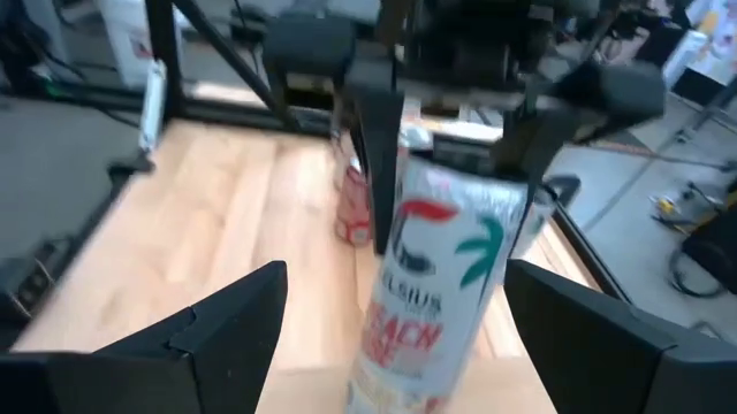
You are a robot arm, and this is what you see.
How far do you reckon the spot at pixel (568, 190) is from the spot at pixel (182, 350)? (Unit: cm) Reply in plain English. A straight line from the spot at pixel (568, 190) to the spot at pixel (182, 350) would be 83.4 centimeters long.
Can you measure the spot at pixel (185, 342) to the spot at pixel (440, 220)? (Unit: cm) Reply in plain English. The straight-line distance between the spot at pixel (185, 342) and the spot at pixel (440, 220) is 10.9 centimeters.
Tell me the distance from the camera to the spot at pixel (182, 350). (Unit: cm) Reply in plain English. As far as I can tell, the spot at pixel (182, 350) is 5.9 centimeters from the camera.
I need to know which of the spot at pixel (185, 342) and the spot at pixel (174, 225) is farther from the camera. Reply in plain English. Between the spot at pixel (185, 342) and the spot at pixel (174, 225), the one lying at greater depth is the spot at pixel (174, 225).
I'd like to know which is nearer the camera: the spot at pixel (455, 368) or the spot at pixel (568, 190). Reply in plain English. Between the spot at pixel (568, 190) and the spot at pixel (455, 368), the nearer to the camera turns out to be the spot at pixel (455, 368).
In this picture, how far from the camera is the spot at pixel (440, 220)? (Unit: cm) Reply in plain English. The camera's distance to the spot at pixel (440, 220) comes out to 15.0 centimeters.
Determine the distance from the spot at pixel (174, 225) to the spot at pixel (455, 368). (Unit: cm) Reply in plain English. The distance of the spot at pixel (174, 225) from the spot at pixel (455, 368) is about 44.5 centimeters.
